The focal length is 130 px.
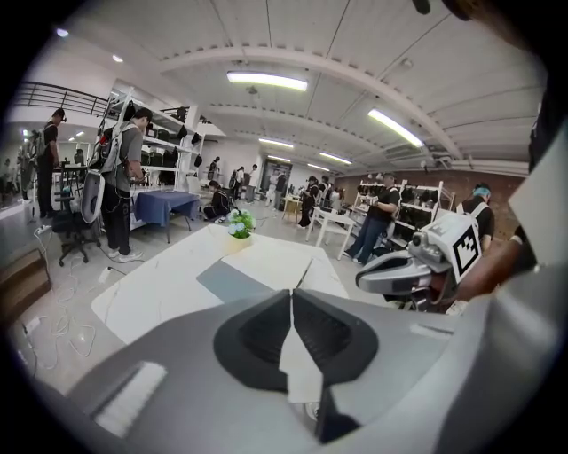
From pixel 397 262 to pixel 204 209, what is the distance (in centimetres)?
299.1

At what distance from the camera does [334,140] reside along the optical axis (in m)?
3.690

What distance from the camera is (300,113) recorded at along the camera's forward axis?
104.58 inches

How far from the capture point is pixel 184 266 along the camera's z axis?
1.209 feet

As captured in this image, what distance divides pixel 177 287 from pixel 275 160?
524.8 cm

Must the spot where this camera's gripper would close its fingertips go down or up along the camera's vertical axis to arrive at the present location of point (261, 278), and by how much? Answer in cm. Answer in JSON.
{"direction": "down", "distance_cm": 7.2}

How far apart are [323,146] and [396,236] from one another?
387.2 centimetres

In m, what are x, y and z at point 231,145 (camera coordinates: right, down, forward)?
(-2.215, -3.210, 4.658)

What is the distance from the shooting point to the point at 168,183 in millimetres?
2795

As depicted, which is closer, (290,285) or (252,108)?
(290,285)

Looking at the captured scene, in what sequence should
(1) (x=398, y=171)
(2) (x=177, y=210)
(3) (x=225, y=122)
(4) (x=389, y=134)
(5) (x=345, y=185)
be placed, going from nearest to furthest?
(2) (x=177, y=210)
(4) (x=389, y=134)
(1) (x=398, y=171)
(3) (x=225, y=122)
(5) (x=345, y=185)

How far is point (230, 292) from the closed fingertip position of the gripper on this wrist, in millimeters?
214

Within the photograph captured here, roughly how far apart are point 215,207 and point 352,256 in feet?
9.752

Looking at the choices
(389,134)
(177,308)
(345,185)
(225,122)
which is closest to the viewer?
(177,308)

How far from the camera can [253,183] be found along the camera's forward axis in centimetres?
499.8

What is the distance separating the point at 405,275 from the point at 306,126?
385.3 centimetres

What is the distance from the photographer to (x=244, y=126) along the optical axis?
3.916 meters

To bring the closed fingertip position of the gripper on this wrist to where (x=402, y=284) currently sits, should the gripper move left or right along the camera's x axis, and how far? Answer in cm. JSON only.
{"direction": "right", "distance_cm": 14.4}

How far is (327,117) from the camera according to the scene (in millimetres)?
2556

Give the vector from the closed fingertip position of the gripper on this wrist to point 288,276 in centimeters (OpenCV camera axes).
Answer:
(-0.2, 7.7, 22.4)

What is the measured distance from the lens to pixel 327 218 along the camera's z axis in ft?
6.978

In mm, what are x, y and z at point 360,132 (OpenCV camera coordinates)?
(1885, -2383, 2739)

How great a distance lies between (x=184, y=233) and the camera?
6.244ft

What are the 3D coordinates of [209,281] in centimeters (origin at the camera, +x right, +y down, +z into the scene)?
(-17.6, 12.8, 27.0)

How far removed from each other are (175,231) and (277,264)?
2.352 meters

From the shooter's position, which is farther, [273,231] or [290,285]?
[273,231]

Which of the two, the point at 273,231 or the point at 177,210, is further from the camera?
the point at 273,231
